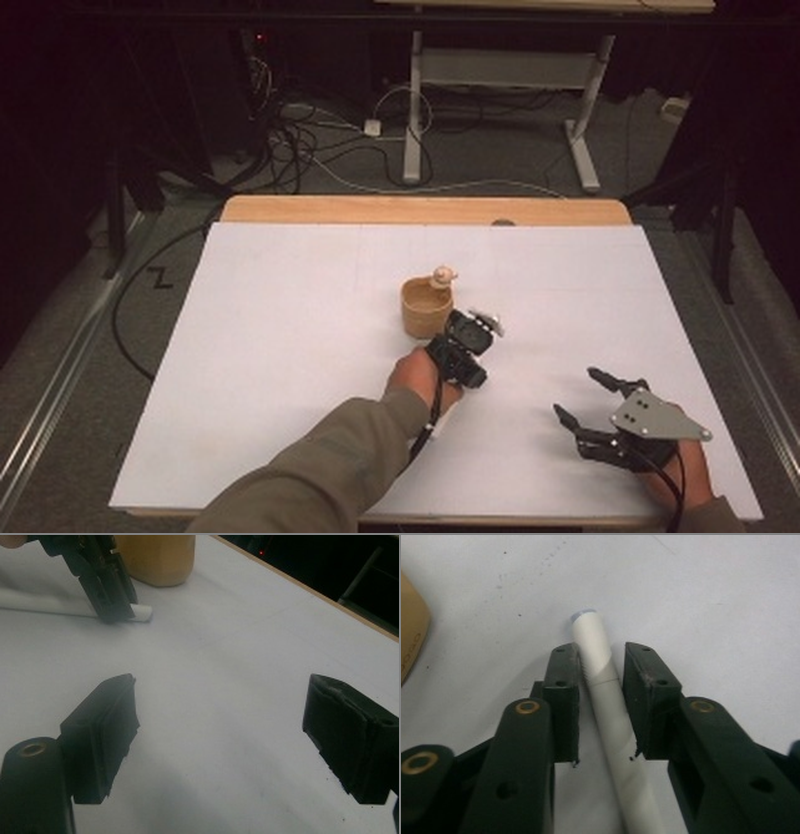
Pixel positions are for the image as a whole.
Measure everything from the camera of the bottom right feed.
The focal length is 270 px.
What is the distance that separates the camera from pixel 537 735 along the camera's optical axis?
62 millimetres

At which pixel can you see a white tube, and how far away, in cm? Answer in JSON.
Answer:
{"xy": [606, 705], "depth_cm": 9.4}

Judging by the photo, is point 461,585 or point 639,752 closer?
point 639,752

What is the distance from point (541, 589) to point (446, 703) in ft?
0.197

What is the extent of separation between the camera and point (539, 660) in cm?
10.8

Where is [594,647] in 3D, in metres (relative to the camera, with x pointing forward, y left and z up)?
(0.093, 0.002, 0.013)

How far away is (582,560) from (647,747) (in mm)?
81

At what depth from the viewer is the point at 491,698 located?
0.106 meters

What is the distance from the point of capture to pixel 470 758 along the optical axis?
6.2 cm

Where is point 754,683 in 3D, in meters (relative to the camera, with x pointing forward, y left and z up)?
(0.114, -0.063, 0.000)

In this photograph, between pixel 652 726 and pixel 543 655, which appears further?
pixel 543 655

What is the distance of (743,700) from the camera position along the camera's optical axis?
0.370 feet

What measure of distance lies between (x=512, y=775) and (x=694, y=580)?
106mm

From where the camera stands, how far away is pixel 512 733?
6.2 cm

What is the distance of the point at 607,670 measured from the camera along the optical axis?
0.095 meters

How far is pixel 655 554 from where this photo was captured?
116 mm

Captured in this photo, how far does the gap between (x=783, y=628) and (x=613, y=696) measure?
0.080 m
